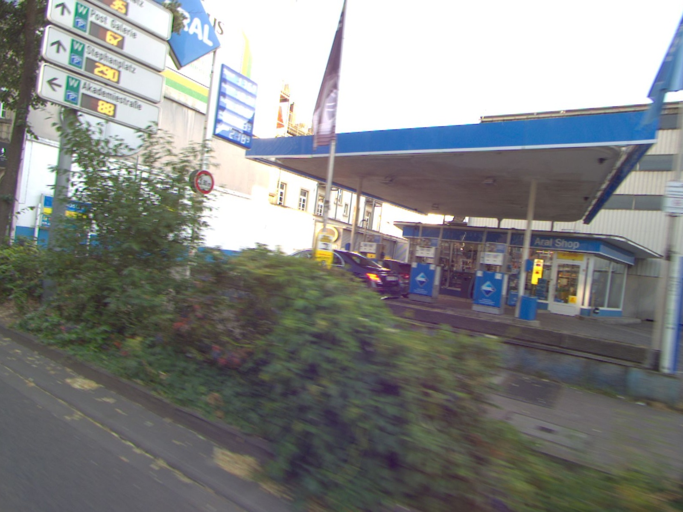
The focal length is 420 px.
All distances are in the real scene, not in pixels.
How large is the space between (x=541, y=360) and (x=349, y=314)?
4217mm

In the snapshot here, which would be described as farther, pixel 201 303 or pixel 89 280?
pixel 89 280

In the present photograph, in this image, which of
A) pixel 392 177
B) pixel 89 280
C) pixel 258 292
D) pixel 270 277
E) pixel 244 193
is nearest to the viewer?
pixel 270 277

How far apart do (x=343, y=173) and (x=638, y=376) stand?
35.4ft

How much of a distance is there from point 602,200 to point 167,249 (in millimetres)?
15125

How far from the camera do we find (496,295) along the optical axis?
38.7ft

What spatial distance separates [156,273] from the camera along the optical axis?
5240mm

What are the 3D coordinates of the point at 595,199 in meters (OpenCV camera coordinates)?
(8.60, -1.84, 13.86)

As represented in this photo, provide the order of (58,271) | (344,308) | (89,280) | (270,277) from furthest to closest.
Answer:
(58,271), (89,280), (270,277), (344,308)

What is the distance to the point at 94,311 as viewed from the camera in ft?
16.9

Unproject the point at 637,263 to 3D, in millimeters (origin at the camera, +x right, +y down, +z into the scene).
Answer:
(15879, 392, 21717)

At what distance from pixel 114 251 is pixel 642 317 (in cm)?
2505

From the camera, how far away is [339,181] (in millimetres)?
16043

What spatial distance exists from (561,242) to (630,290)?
8.22 metres

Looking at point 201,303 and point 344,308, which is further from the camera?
point 201,303

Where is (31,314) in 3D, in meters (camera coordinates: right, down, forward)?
(-4.67, 0.86, 6.61)

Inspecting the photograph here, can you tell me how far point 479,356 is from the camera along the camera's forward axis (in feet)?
21.4

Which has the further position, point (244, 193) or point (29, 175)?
point (244, 193)

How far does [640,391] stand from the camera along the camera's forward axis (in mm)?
5258

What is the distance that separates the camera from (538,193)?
13328 mm

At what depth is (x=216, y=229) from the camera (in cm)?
2449

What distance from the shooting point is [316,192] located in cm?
3927

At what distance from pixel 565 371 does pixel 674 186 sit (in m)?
2.78
